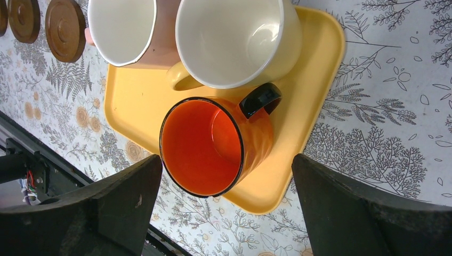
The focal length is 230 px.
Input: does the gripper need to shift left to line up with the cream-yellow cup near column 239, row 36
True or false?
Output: false
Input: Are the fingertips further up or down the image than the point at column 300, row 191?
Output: up
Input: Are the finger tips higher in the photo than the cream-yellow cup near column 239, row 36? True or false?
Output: false
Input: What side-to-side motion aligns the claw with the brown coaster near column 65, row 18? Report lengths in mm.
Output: left: 281 millimeters
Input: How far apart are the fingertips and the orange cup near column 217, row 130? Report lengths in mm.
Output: 129 millimeters
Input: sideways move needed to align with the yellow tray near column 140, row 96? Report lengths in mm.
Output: left: 129 millimeters
